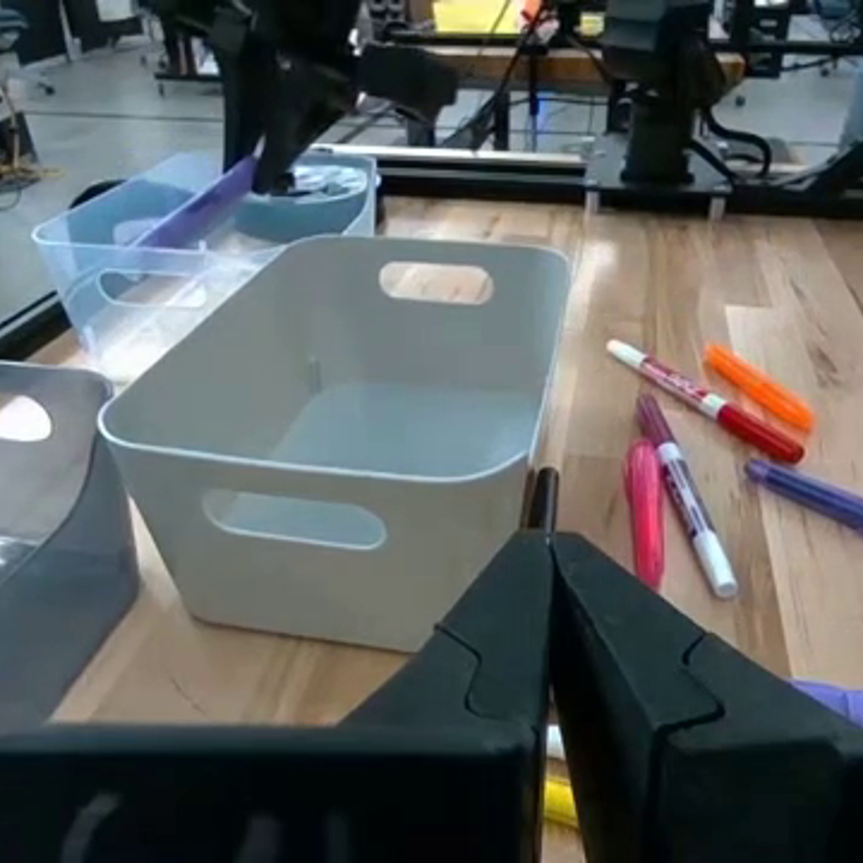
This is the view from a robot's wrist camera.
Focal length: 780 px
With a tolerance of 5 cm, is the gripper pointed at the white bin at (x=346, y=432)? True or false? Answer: False
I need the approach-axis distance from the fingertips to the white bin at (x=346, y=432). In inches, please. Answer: Approx. 11.4 in
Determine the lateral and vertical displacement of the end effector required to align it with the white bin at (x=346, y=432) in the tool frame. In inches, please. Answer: 3.4 in to the left / 3.3 in down
